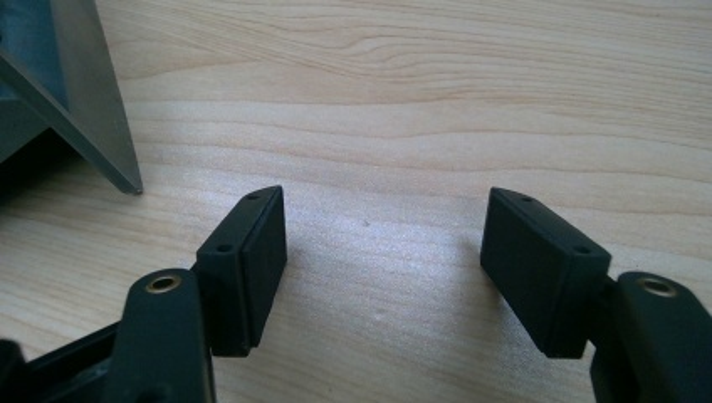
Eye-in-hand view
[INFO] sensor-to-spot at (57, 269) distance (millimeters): 103
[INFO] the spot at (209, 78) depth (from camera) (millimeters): 141
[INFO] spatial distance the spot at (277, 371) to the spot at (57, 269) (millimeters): 70
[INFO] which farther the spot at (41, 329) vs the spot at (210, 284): spot at (41, 329)
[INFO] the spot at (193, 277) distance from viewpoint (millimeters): 61
